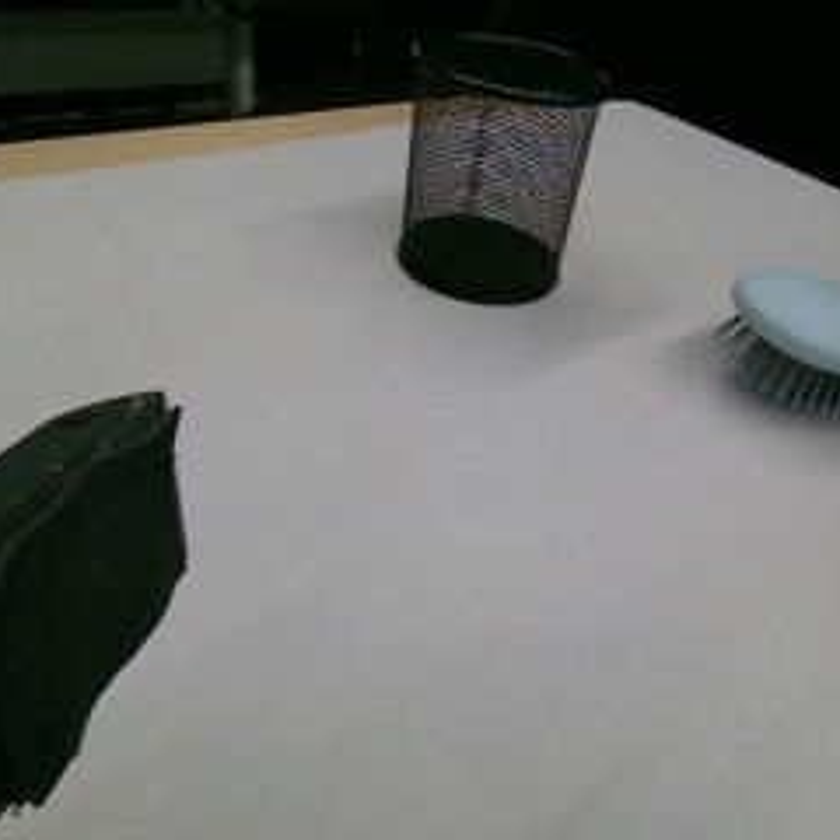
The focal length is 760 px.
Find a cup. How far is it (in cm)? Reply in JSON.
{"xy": [509, 96], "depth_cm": 29.7}
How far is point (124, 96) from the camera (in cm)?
191.7
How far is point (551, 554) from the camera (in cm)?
24.6
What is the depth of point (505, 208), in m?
0.332
